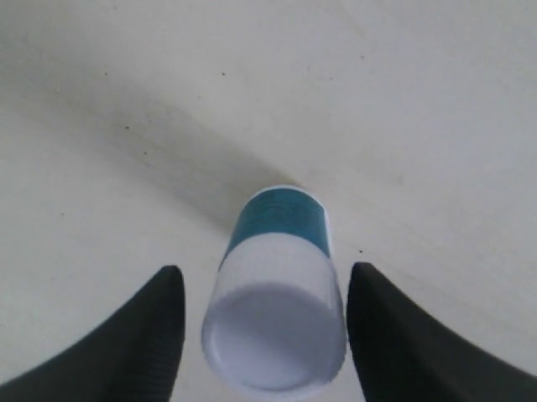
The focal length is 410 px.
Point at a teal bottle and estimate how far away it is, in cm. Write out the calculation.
Pixel: (279, 251)
Edge pixels: (217, 276), (341, 307)
Size in pixels = √((341 − 217)² + (307 − 276)²) = 128 px
True size ≈ 3.4 cm
Depth = focal length × true size / size in pixels = 410 × 3.4 / 128 = 10.9 cm
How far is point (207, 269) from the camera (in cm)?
18.2
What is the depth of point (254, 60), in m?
0.15
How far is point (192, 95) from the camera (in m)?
0.16
